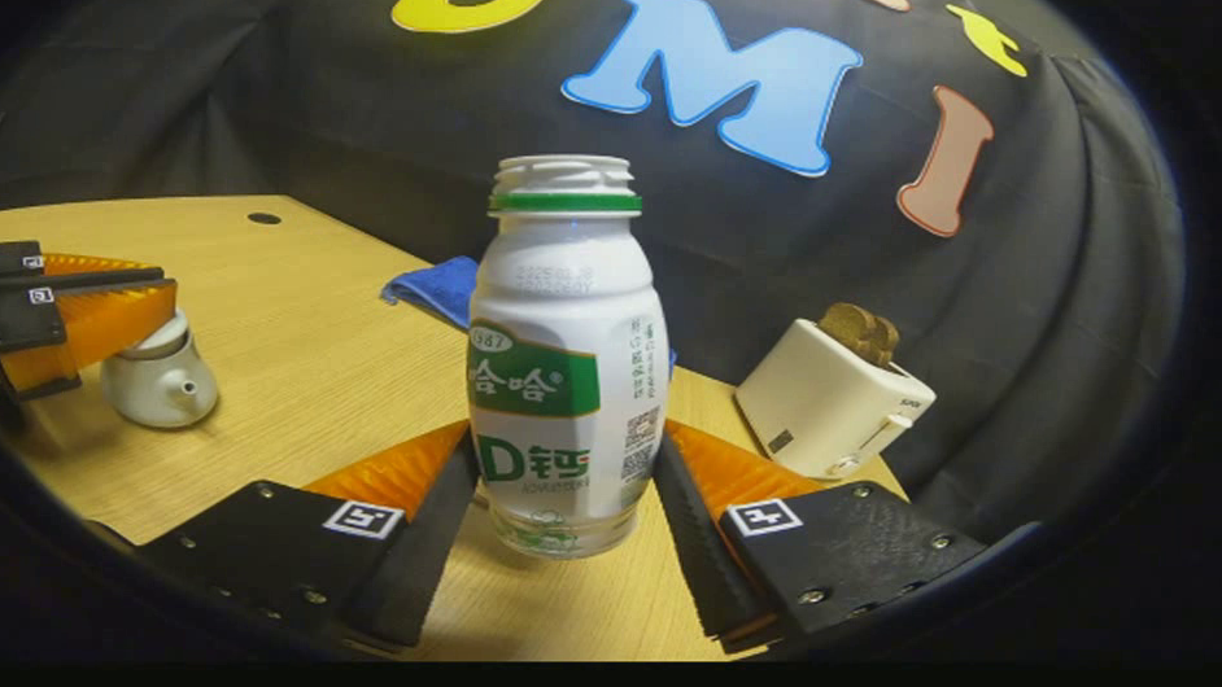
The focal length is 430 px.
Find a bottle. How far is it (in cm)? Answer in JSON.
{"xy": [567, 335], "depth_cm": 10.1}
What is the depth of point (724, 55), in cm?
45.0
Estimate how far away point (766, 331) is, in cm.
52.9
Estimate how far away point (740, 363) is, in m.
0.557
